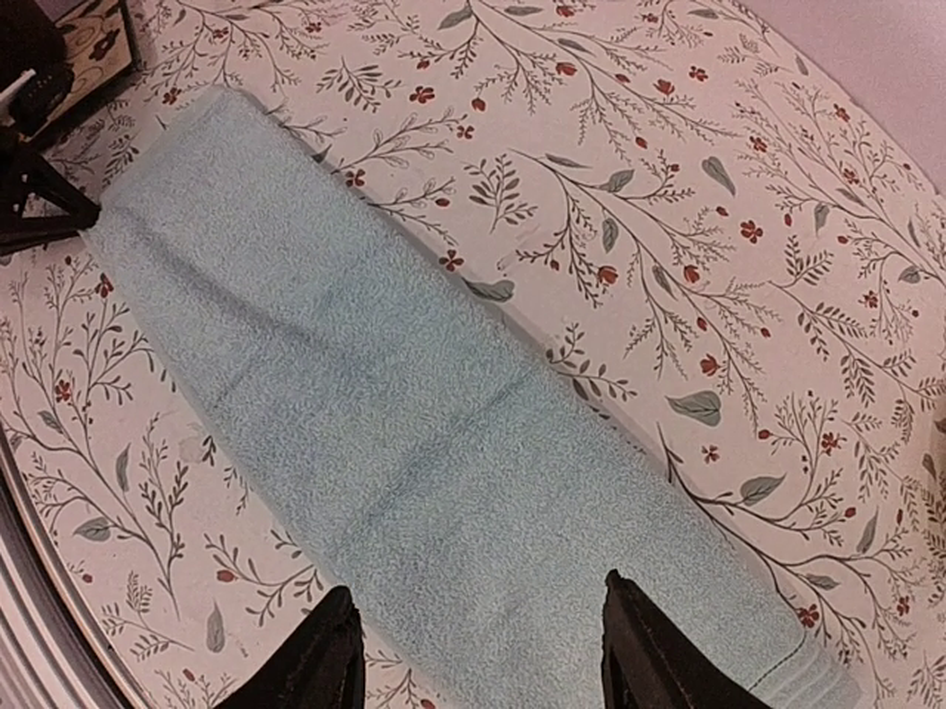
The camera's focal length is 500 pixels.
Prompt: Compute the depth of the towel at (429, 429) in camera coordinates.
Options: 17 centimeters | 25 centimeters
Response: 25 centimeters

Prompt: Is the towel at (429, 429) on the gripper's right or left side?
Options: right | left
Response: left

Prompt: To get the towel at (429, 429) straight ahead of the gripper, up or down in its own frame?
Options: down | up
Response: down

